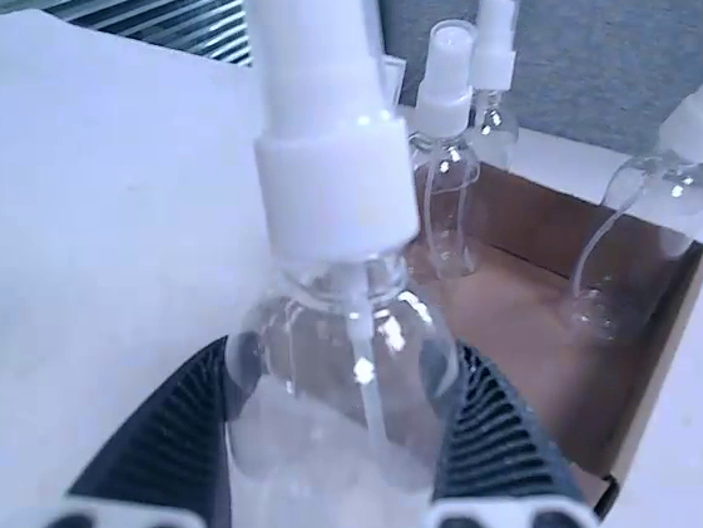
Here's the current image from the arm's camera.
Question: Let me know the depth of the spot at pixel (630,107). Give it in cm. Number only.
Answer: 39.4

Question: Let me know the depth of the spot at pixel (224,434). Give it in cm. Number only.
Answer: 10.3

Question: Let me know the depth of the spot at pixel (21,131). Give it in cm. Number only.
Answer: 47.2

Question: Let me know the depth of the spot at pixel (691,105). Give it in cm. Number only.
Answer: 22.1

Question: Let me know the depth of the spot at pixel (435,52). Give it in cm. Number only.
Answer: 21.4

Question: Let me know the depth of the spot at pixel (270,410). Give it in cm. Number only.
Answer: 10.4

